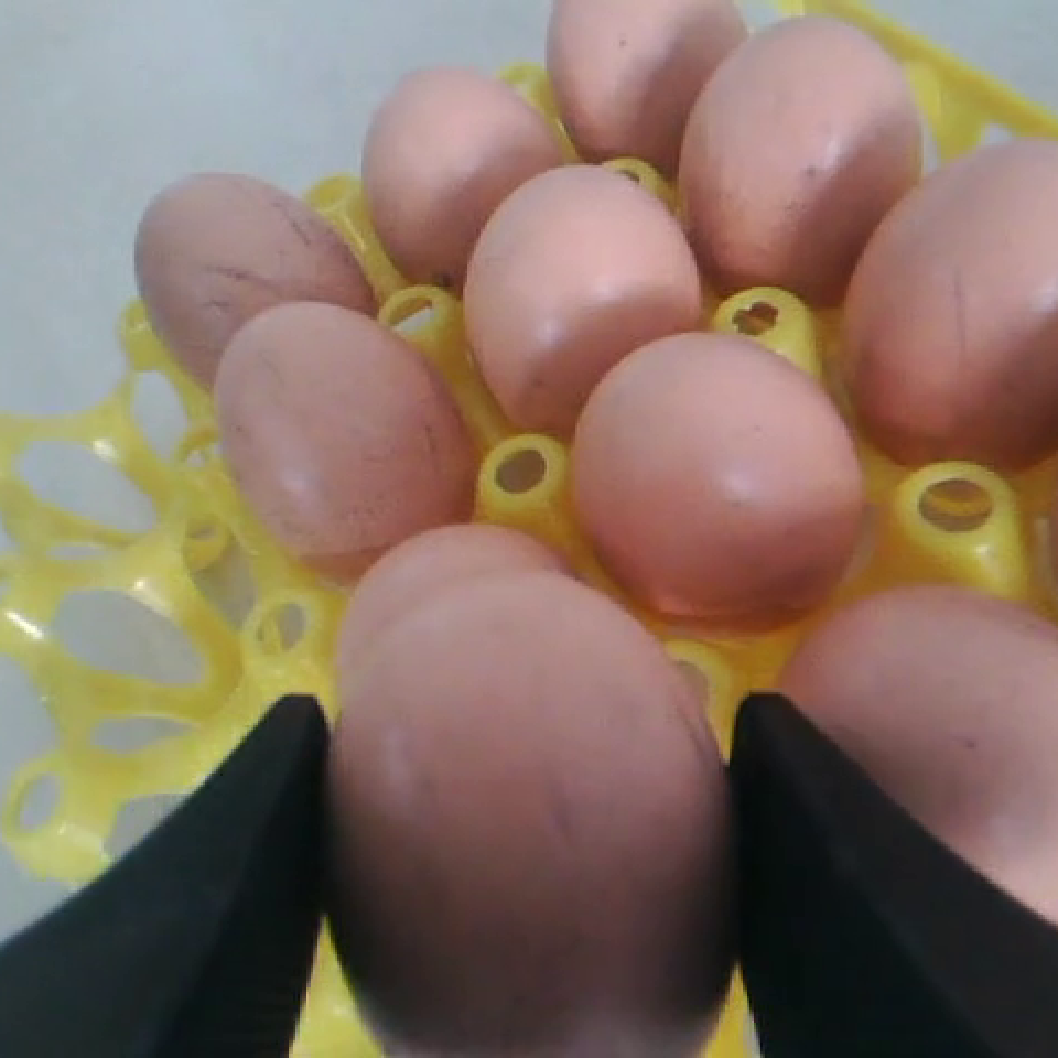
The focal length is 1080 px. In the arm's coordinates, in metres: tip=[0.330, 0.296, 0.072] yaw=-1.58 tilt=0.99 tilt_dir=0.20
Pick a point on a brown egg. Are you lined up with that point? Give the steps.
Brown egg: pixel (997, 292)
Spot straight below the gripper: (532, 773)
Error right in the image ≈ 0.062 m
Error up in the image ≈ 0.062 m
Image right, in the arm's axes = (cos(yaw), sin(yaw)) = (cos(-1.58), sin(-1.58)) = (-0.009, -1.000)
Image up, in the arm's axes = (-sin(yaw), cos(yaw)) = (1.000, -0.009)
Move = error right · image right + error up · image up = 0.062 · (-0.009, -1.000) + 0.062 · (1.000, -0.009) = (0.061, -0.063) m
New position = tip + move = (0.330, 0.296) + (0.061, -0.063) = (0.391, 0.233) m
Distance to move = √(0.061² + (-0.063)²) = 0.088 m
Lined up (within 0.02 m)? 0.088 ≥ 0.02, so no
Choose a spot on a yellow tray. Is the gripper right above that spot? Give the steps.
Yellow tray: pixel (973, 530)
Spot straight below the gripper: (532, 773)
Error right in the image ≈ 0.055 m
Error up in the image ≈ 0.034 m
Image right, in the arm's axes = (cos(yaw), sin(yaw)) = (cos(-1.58), sin(-1.58)) = (-0.009, -1.000)
Image up, in the arm's axes = (-sin(yaw), cos(yaw)) = (1.000, -0.009)
Move = error right · image right + error up · image up = 0.055 · (-0.009, -1.000) + 0.034 · (1.000, -0.009) = (0.034, -0.055) m
New position = tip + move = (0.330, 0.296) + (0.034, -0.055) = (0.364, 0.241) m
Distance to move = √(0.034² + (-0.055)²) = 0.065 m
Lined up (within 0.02 m)? 0.065 ≥ 0.02, so no
